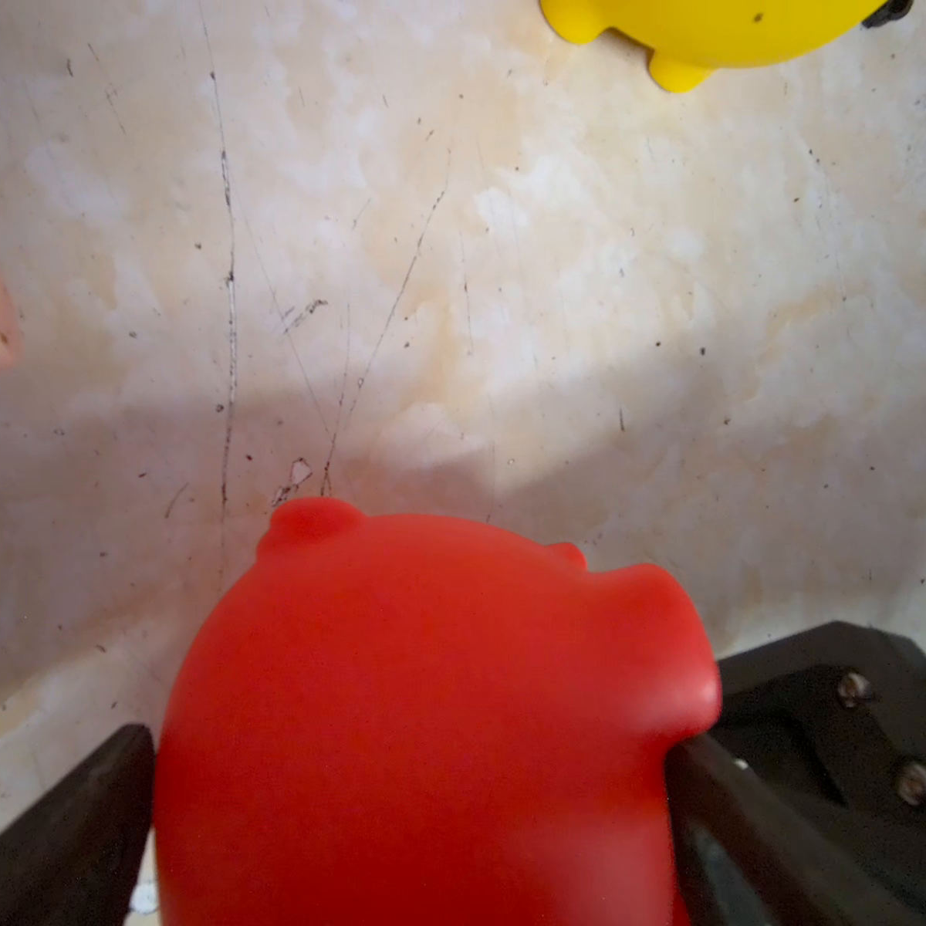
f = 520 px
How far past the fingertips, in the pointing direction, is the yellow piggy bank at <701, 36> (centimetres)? Roughly 14.0 cm.
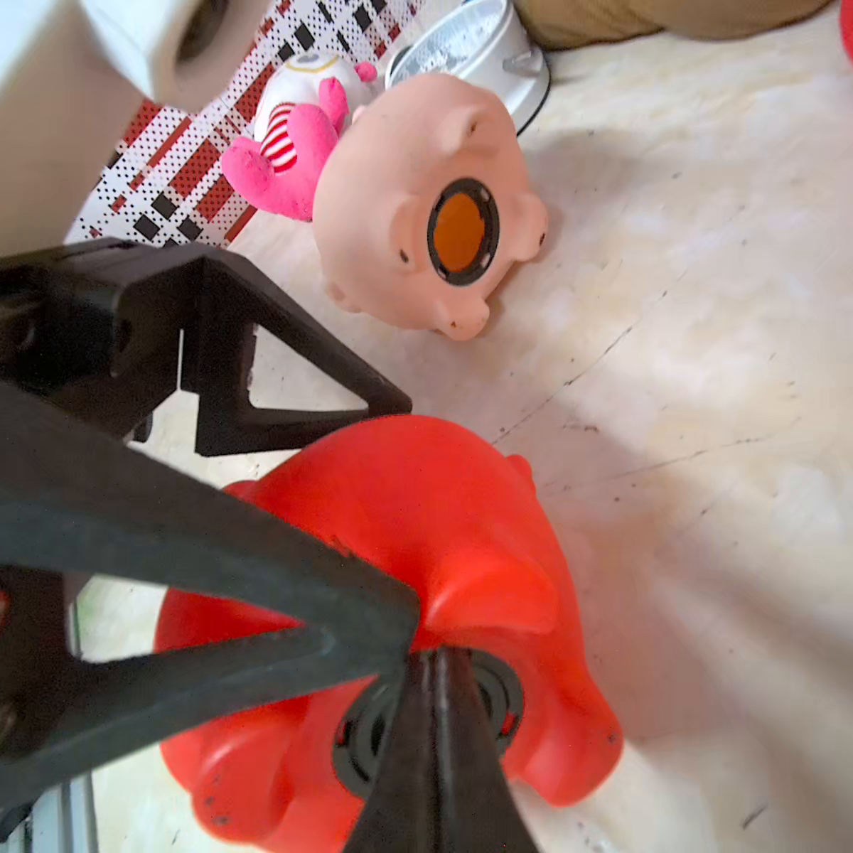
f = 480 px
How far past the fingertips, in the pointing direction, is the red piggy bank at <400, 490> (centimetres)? Roughly 3.0 cm.
